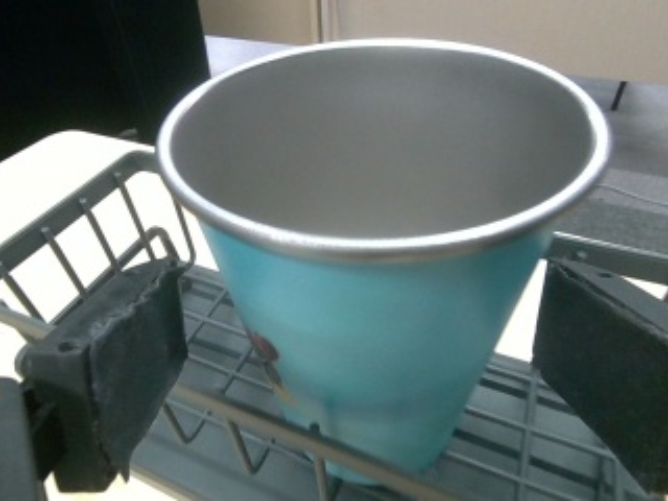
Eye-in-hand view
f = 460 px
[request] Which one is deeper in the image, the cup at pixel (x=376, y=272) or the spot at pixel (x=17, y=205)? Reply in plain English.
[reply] The spot at pixel (x=17, y=205) lies farther out.
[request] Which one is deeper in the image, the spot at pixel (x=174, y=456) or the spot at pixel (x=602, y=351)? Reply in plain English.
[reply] The spot at pixel (x=174, y=456) lies farther out.
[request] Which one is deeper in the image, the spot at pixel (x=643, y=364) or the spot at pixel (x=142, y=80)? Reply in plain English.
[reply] The spot at pixel (x=142, y=80) lies farther out.
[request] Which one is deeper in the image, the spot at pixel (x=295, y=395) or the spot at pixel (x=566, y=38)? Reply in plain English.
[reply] The spot at pixel (x=566, y=38) lies farther out.
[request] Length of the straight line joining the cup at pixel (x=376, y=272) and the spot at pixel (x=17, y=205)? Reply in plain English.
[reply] About 392mm.
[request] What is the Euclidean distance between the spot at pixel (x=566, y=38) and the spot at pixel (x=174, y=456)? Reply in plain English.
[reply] About 1391mm, straight-line.
